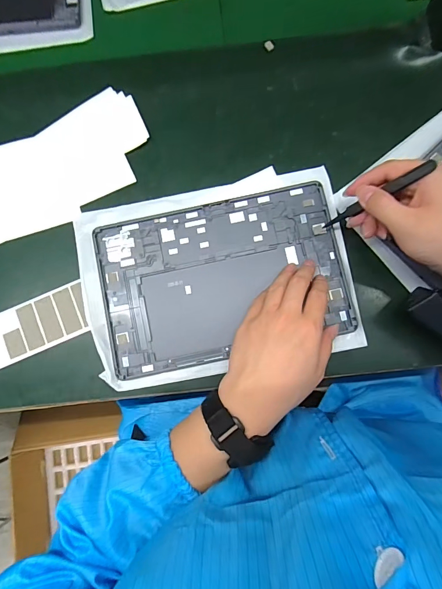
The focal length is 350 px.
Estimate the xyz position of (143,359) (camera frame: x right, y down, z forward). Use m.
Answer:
(-0.081, 0.068, 0.365)

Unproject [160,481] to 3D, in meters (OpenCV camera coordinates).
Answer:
(-0.050, 0.153, 0.283)

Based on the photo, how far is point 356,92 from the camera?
406mm

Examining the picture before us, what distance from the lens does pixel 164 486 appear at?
0.926ft

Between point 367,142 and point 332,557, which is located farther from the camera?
point 367,142

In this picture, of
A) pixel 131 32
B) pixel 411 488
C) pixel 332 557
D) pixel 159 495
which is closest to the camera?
pixel 332 557

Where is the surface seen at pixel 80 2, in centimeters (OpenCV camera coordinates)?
(-17.5, -36.6, 43.3)

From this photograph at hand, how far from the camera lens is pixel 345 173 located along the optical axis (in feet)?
1.268

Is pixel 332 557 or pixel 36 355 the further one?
pixel 36 355

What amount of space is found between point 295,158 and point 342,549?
357 millimetres

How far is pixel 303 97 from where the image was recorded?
405 millimetres

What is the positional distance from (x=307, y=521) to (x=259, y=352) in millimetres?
125

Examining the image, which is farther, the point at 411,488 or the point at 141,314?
the point at 141,314

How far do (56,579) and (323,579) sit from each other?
227mm

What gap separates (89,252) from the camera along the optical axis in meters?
0.377

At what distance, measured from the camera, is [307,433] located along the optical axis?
0.309 metres

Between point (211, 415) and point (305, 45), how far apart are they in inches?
16.88

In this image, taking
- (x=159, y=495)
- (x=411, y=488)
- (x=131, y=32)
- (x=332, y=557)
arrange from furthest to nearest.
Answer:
(x=131, y=32)
(x=159, y=495)
(x=411, y=488)
(x=332, y=557)

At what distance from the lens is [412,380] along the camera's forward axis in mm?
481

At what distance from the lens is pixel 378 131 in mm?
395

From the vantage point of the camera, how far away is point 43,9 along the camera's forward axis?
0.437m

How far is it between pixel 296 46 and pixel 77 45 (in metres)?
0.265

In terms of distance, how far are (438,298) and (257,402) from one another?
19.1 centimetres
